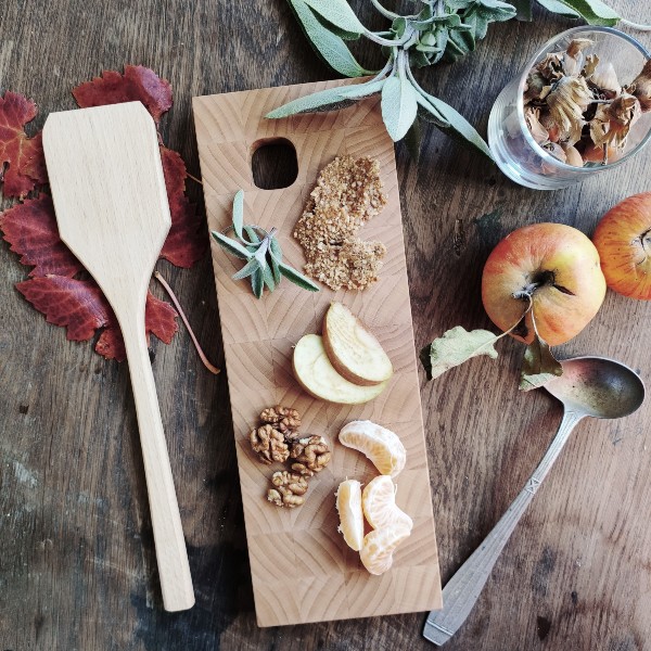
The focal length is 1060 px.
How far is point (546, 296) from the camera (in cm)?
59.3
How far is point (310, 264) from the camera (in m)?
0.621
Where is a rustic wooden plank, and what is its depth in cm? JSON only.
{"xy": [271, 365], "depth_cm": 62.2}
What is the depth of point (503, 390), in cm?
63.9
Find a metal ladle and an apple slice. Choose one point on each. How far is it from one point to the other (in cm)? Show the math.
Metal ladle: pixel (577, 403), depth ≈ 63.5 cm
Apple slice: pixel (327, 375), depth ≈ 61.1 cm
Offset in the image plane ≈ 15.1 cm
Depth offset = 63.5 - 61.1 = 2.4 cm
Distance = √(offset in the image plane² + depth offset²) = √(15.1² + 2.4²) = 15.3 cm
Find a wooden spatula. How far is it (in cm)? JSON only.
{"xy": [122, 267], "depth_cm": 62.2}
